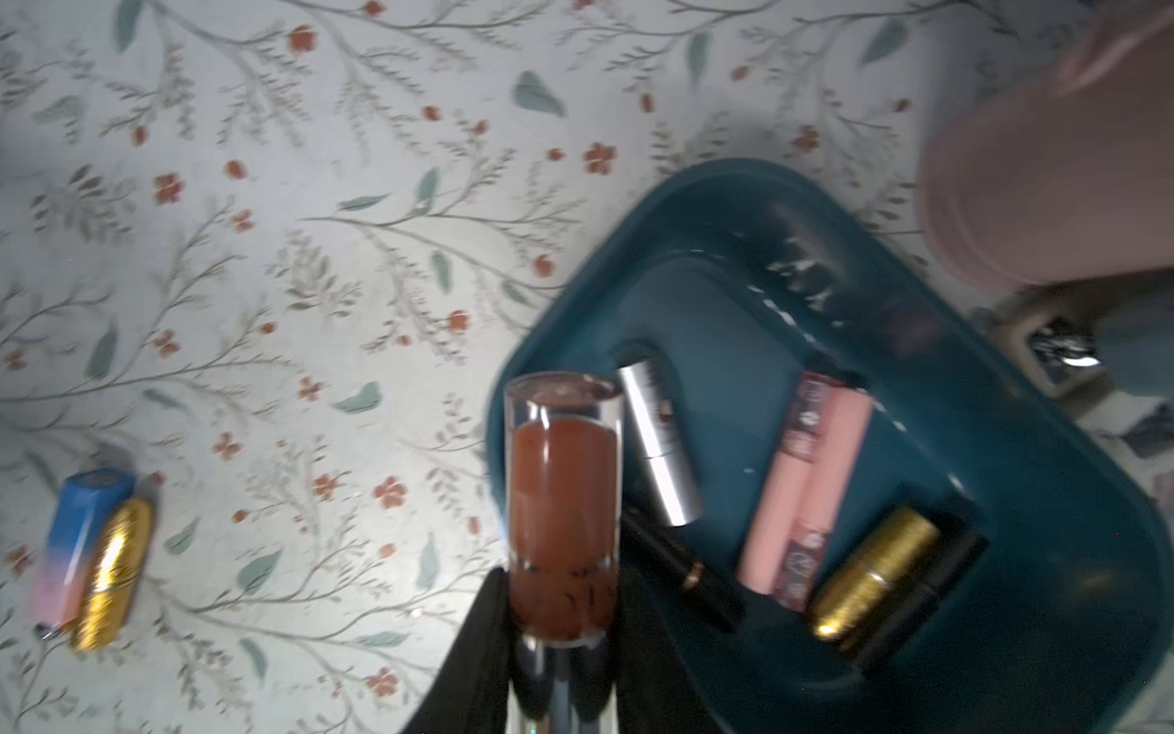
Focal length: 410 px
Could you estimate how far the storage box is from the camera? 7.0 inches.
What's the biggest dimension of the pink tube? 4.0 inches.
So how far is the storage box located at (1048,507) from the pink tube located at (812,492)? 3.6 inches.
What is the distance between the camera and the pink tube? 7.8 inches.
